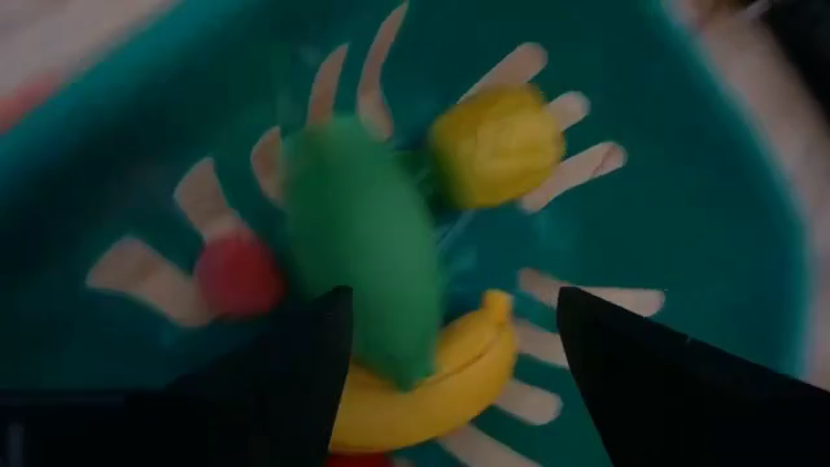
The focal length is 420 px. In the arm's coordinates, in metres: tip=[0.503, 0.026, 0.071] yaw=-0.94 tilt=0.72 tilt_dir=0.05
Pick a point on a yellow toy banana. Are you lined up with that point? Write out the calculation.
Yellow toy banana: pixel (448, 375)
Going straight down, the gripper lands at: (424, 314)
Error right in the picture ≈ 0.011 m
Error up in the picture ≈ -0.018 m
Picture right, in the arm's axes = (cos(yaw), sin(yaw)) = (cos(-0.94), sin(-0.94)) = (0.590, -0.808)
Picture up, in the arm's axes = (-sin(yaw), cos(yaw)) = (0.808, 0.590)
Move = error right * picture right + error up * picture up = 0.011 * (0.590, -0.808) + (-0.018) * (0.808, 0.590) = (-0.008, -0.020) m
Goal = tip + move = (0.503, 0.026) + (-0.008, -0.020) = (0.495, 0.006) m
Distance to move = sqrt((-0.008)^2 + (-0.020)^2) = 0.022 m
Lined up (within 0.02 m)? 0.022 >= 0.02, so no
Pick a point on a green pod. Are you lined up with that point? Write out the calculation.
Green pod: pixel (361, 247)
Going straight down, the gripper lands at: (424, 314)
Error right in the picture ≈ -0.019 m
Error up in the picture ≈ 0.019 m
Picture right, in the arm's axes = (cos(yaw), sin(yaw)) = (cos(-0.94), sin(-0.94)) = (0.590, -0.808)
Picture up, in the arm's axes = (-sin(yaw), cos(yaw)) = (0.808, 0.590)
Move = error right * picture right + error up * picture up = -0.019 * (0.590, -0.808) + 0.019 * (0.808, 0.590) = (0.004, 0.027) m
Goal = tip + move = (0.503, 0.026) + (0.004, 0.027) = (0.507, 0.053) m
Distance to move = sqrt(0.004^2 + 0.027^2) = 0.027 m
Lined up (within 0.02 m)? 0.027 >= 0.02, so no
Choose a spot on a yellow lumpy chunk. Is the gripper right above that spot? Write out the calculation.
Yellow lumpy chunk: pixel (496, 144)
Going straight down, the gripper lands at: (424, 314)
Error right in the picture ≈ 0.029 m
Error up in the picture ≈ 0.062 m
Picture right, in the arm's axes = (cos(yaw), sin(yaw)) = (cos(-0.94), sin(-0.94)) = (0.590, -0.808)
Picture up, in the arm's axes = (-sin(yaw), cos(yaw)) = (0.808, 0.590)
Move = error right * picture right + error up * picture up = 0.029 * (0.590, -0.808) + 0.062 * (0.808, 0.590) = (0.067, 0.013) m
Goal = tip + move = (0.503, 0.026) + (0.067, 0.013) = (0.570, 0.039) m
Distance to move = sqrt(0.067^2 + 0.013^2) = 0.068 m
Lined up (within 0.02 m)? 0.068 >= 0.02, so no
